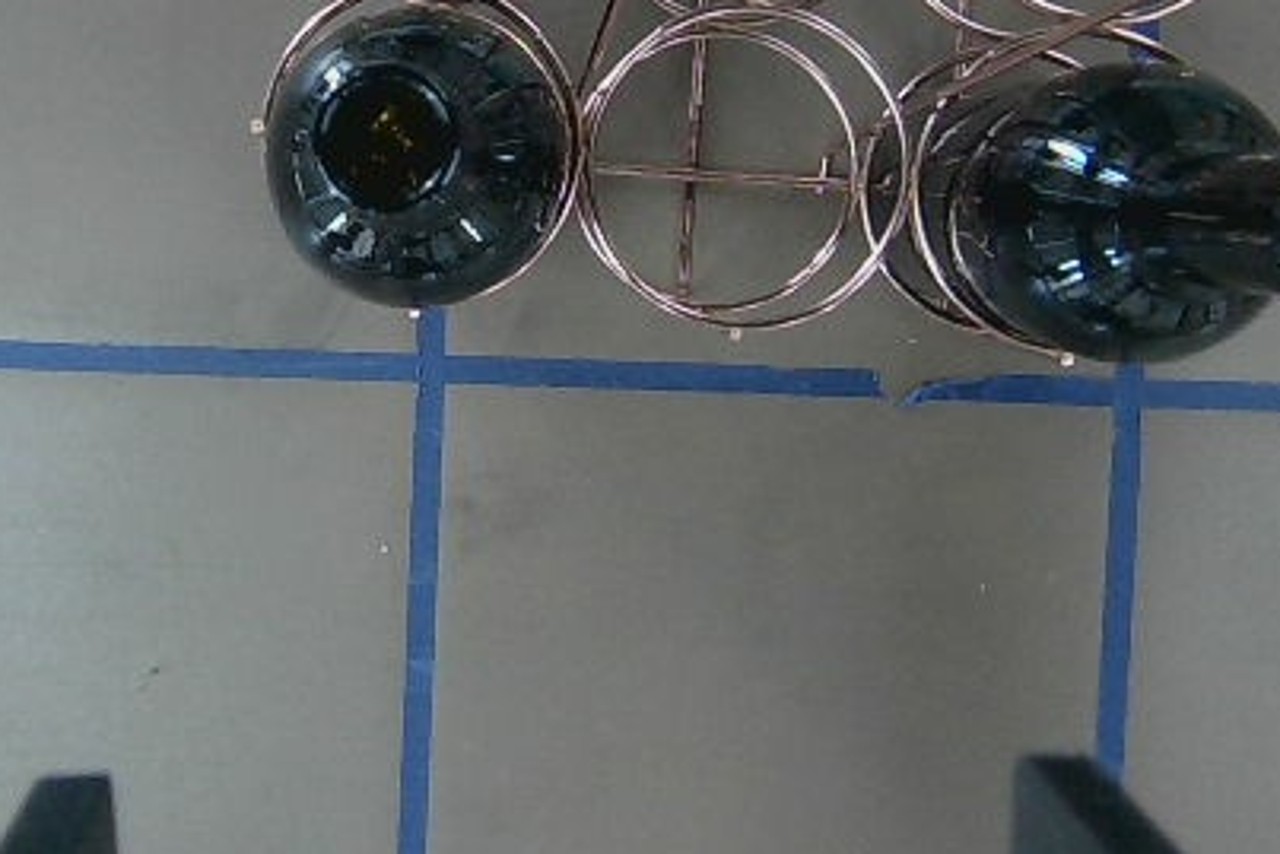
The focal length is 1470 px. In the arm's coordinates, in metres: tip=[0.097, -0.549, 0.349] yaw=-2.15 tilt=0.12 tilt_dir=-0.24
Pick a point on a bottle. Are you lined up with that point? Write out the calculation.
Bottle: pixel (1113, 207)
Spot straight below the gripper: (526, 444)
Offset right in the picture ≈ 0.127 m
Offset up in the picture ≈ 0.070 m
Picture right, in the arm's axes = (cos(yaw), sin(yaw)) = (cos(-2.15), sin(-2.15)) = (-0.547, -0.837)
Picture up, in the arm's axes = (-sin(yaw), cos(yaw)) = (0.837, -0.547)
Move = offset right × picture right + offset up × picture up = 0.127 × (-0.547, -0.837) + 0.070 × (0.837, -0.547) = (-0.011, -0.145) m
Goal = tip + move = (0.097, -0.549) + (-0.011, -0.145) = (0.086, -0.694) m
Length of the move = √((-0.011)² + (-0.145)²) = 0.145 m
Lined up (within 0.02 m)? 0.145 ≥ 0.02, so no
